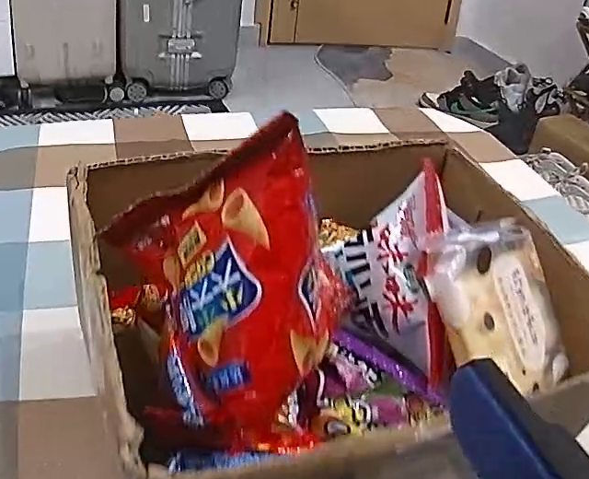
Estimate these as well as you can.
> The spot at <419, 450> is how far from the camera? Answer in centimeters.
Depth: 15.1cm.
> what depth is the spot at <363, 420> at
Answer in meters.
It's roughly 0.202m from the lens.
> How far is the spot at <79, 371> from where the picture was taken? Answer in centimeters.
Depth: 26.8cm.
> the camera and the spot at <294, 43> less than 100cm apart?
No.
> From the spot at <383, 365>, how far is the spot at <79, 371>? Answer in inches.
Roughly 6.1in.
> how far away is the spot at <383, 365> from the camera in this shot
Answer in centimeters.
The camera is 21.0cm from the spot at <383, 365>.
